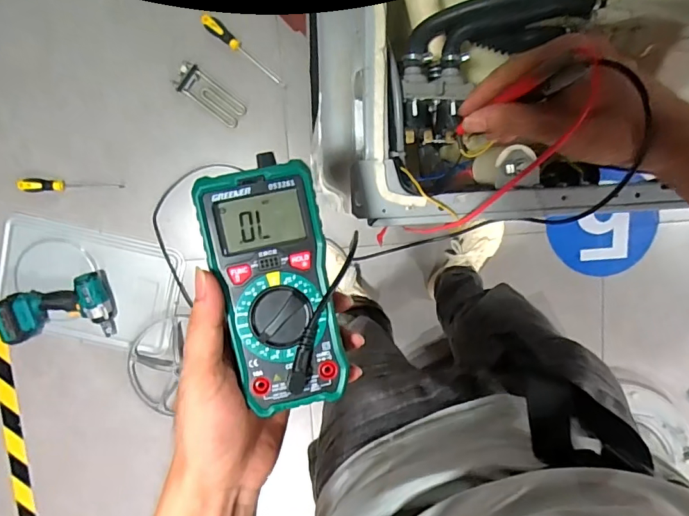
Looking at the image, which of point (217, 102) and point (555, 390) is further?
point (217, 102)

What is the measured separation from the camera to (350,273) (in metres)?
1.120

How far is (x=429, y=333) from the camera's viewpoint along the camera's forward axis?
1.197 metres

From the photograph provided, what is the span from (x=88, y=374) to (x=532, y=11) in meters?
1.317

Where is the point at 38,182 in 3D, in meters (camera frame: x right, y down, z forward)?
(-0.718, -0.177, 1.080)

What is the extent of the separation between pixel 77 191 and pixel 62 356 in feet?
1.410

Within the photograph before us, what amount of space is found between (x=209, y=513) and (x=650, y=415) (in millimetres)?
1310

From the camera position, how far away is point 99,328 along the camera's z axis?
1121 mm

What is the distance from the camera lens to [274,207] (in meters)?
0.257

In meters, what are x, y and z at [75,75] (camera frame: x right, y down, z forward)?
(-0.653, -0.442, 1.116)

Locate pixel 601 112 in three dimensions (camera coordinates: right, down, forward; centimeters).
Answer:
(14.8, -8.4, 26.9)

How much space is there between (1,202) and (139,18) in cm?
54.7

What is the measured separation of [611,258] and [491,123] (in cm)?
105.3

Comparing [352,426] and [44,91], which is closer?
[352,426]

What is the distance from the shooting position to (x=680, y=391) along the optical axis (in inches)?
50.22

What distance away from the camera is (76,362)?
3.972 feet

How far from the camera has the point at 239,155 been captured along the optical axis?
1133 mm

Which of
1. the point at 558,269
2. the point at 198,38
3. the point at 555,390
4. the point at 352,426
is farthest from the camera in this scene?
the point at 558,269

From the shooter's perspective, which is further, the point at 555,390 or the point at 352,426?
the point at 352,426

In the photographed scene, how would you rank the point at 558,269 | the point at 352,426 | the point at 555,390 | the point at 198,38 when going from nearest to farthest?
the point at 555,390, the point at 352,426, the point at 198,38, the point at 558,269

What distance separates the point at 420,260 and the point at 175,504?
1009 mm

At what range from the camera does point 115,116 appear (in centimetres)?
112.5

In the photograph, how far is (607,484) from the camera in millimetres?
284
